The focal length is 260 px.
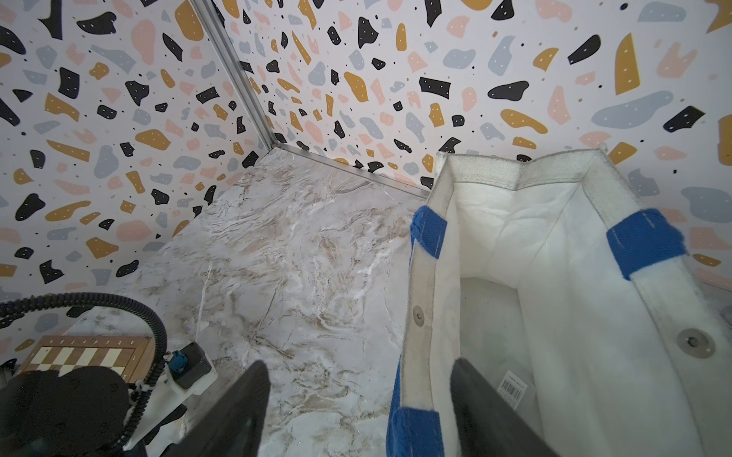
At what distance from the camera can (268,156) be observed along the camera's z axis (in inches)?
29.12

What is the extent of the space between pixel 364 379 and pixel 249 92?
708 millimetres

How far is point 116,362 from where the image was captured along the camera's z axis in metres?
0.412

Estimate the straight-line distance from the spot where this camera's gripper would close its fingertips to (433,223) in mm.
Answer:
158

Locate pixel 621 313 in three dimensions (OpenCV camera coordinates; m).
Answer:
(0.200, 0.062, 0.196)

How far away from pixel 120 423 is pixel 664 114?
0.589m

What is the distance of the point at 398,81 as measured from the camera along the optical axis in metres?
0.446

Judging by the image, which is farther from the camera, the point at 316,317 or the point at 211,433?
the point at 316,317

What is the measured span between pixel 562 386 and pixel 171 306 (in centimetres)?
62.3

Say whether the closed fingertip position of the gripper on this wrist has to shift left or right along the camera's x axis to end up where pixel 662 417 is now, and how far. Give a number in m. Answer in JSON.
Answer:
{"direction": "right", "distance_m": 0.181}

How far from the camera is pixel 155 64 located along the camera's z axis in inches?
21.38

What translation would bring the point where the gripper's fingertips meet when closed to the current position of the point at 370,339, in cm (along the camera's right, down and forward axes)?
(1.4, 11.1, 29.7)

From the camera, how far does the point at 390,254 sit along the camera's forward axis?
18.63 inches

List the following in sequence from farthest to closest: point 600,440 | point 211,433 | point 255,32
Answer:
point 255,32 > point 600,440 > point 211,433

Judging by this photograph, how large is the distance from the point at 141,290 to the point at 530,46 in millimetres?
776

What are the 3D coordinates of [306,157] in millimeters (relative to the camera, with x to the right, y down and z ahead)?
(-154, -184, 730)

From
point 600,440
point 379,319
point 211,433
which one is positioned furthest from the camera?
point 379,319

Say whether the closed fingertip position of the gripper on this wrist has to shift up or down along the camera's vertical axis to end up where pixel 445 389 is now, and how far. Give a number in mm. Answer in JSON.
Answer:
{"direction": "down", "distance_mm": 50}

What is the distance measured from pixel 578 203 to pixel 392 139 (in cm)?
36.1

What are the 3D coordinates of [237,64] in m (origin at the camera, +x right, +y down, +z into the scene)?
(-0.312, -0.383, 0.650)

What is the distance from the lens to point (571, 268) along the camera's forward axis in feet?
0.855

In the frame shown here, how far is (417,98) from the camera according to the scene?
0.448 meters

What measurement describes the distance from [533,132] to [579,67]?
8.9 cm

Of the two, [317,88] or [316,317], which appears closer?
[316,317]

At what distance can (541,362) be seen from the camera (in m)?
0.317

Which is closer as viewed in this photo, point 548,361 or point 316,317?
point 548,361

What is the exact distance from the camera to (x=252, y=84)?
683 millimetres
